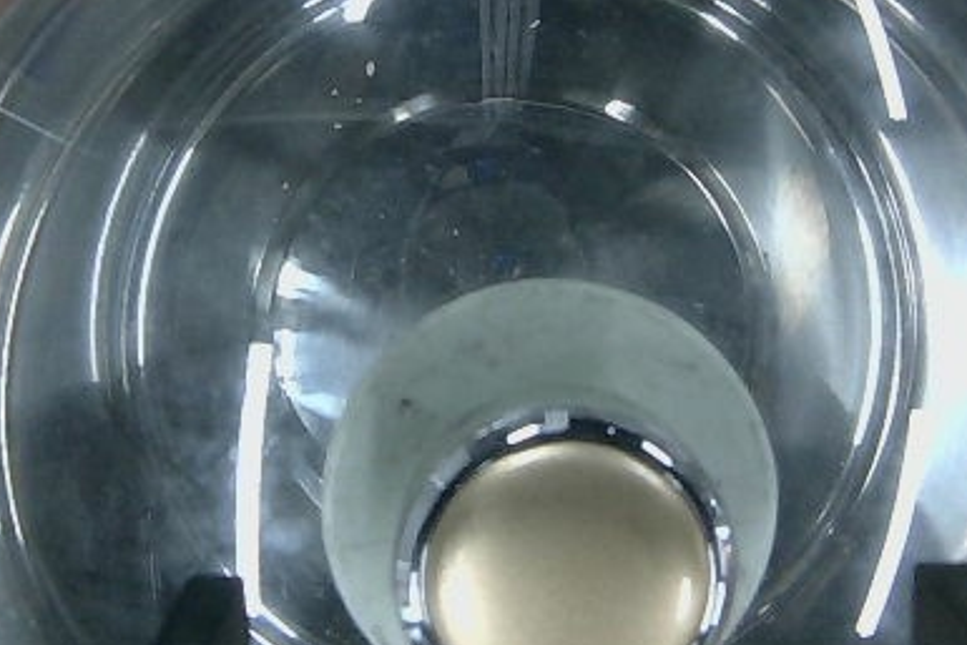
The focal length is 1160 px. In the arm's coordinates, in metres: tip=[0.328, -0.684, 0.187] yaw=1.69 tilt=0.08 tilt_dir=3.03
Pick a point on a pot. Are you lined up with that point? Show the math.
Pot: pixel (496, 314)
Going straight down, the gripper lands at: (576, 606)
Error right in the picture ~ -0.010 m
Error up in the picture ~ 0.040 m
Picture right, in the arm's axes = (cos(yaw), sin(yaw)) = (cos(1.69), sin(1.69)) = (-0.119, 0.993)
Picture up, in the arm's axes = (-sin(yaw), cos(yaw)) = (-0.993, -0.119)
Move = error right * picture right + error up * picture up = -0.010 * (-0.119, 0.993) + 0.040 * (-0.993, -0.119) = (-0.039, -0.015) m
New position = tip + move = (0.328, -0.684) + (-0.039, -0.015) = (0.289, -0.699) m
Distance to move = sqrt((-0.039)**2 + (-0.015)**2) = 0.042 m
Lined up (within 0.02 m)? 0.042 >= 0.02, so no
